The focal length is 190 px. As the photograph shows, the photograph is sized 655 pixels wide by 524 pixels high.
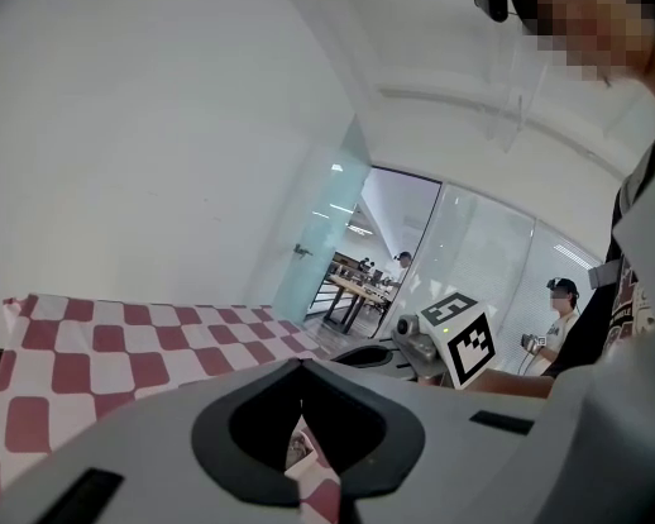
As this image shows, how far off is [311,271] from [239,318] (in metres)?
1.503

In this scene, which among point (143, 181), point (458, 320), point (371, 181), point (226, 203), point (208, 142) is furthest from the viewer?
point (371, 181)

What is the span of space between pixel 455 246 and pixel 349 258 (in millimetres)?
1846

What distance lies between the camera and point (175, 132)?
2.018 feet

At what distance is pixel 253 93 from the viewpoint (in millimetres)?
844

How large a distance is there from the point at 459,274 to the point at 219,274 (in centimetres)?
230.0

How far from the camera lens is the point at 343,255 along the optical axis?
3.499 meters

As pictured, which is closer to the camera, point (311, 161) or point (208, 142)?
point (208, 142)

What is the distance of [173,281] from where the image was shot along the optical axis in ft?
2.925

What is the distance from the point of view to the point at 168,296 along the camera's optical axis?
88.6 cm

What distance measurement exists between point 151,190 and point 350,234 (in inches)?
126.10

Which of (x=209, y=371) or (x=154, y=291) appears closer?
(x=209, y=371)

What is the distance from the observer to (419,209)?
94.83 inches

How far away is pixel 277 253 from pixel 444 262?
69.18 inches

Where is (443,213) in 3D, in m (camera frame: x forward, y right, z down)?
(2.017, 1.319, -0.548)

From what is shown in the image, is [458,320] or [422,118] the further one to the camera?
[422,118]

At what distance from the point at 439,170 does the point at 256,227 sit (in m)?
2.161

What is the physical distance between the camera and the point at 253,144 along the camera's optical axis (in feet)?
3.308

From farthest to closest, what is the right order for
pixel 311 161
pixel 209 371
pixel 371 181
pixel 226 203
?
pixel 371 181, pixel 311 161, pixel 226 203, pixel 209 371

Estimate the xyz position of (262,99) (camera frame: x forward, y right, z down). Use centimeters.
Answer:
(90.7, -35.9, -99.4)

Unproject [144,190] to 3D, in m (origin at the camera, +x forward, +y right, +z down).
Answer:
(0.605, -0.817, -0.339)

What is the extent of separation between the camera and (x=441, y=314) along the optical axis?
0.619 ft

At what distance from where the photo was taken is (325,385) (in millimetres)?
81
